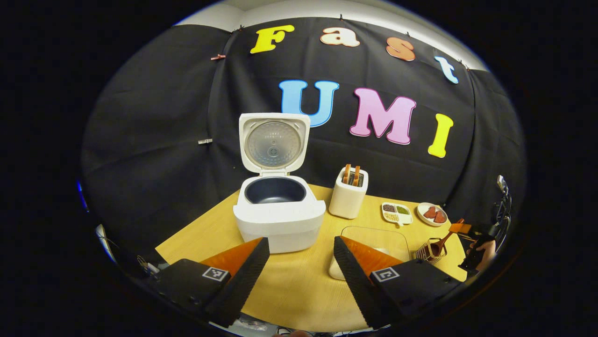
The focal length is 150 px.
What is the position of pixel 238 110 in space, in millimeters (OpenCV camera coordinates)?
(-387, -440, 833)

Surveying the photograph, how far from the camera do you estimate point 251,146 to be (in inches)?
20.02

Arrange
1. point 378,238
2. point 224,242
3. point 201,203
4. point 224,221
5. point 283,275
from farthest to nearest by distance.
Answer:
point 201,203
point 224,221
point 378,238
point 224,242
point 283,275

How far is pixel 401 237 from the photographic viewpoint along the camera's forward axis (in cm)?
44.2

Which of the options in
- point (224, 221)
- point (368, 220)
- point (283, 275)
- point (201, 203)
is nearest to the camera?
point (283, 275)

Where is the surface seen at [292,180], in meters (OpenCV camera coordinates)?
(-0.026, 0.040, 0.550)

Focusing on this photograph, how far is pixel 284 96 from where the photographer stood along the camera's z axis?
757mm

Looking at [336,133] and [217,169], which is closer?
[336,133]

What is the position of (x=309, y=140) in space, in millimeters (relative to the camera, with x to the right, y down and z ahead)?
(57, -195, 809)

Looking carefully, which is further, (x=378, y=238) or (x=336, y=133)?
(x=336, y=133)

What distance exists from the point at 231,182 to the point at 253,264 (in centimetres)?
102.5

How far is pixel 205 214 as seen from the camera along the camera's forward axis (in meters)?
0.517

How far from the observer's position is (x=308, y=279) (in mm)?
306

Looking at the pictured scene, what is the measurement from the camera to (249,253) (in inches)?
4.29

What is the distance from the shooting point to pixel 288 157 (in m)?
0.563

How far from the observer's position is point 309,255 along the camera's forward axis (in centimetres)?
39.4

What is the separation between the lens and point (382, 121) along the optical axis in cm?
65.7

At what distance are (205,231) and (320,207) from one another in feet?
1.415

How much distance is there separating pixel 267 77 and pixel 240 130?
1.858 ft

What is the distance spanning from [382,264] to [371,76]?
2.855ft

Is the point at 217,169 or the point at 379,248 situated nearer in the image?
the point at 379,248

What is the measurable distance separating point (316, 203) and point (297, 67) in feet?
2.695

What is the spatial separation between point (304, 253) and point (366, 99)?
819 millimetres
